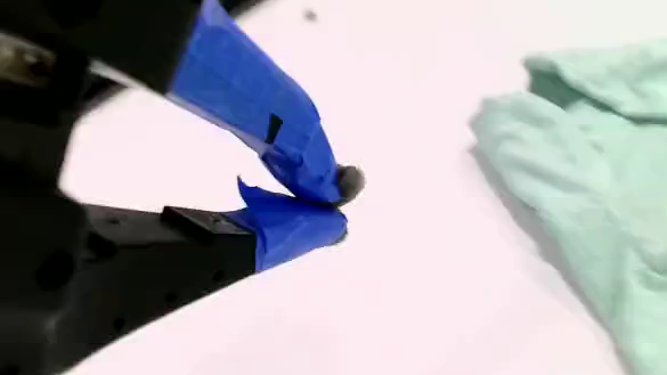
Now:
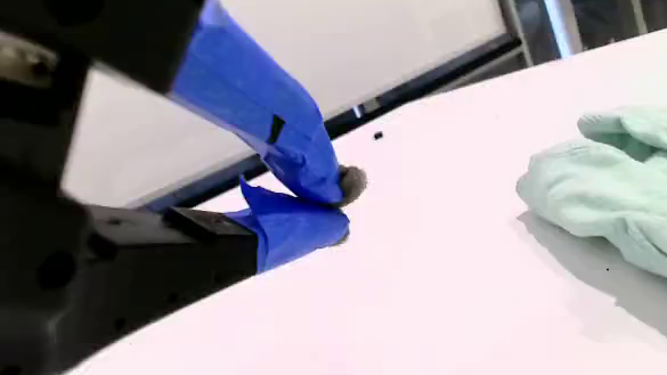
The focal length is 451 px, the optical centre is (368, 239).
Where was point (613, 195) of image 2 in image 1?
[547, 169]
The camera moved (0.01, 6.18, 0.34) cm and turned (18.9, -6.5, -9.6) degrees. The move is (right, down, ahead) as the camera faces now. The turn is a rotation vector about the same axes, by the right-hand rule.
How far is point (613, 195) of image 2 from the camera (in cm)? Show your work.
In image 1: (547, 169)
Lens distortion: small
Without the rotation = (547, 169) rotated by (-18.9, 6.5, 9.6) degrees = (610, 357)
Parallax in y = 357 − 195 = 162 px
Pixels from centre = 357 − 239 = 118 px
Depth = (focal length × move down − pixels from centre × move ahead) / parallax = (451 × 6.18 − 118 × 0.34) / 162 = (2787.18 − 40.12) / 162 = 2747.06 / 162 = 17.0 cm
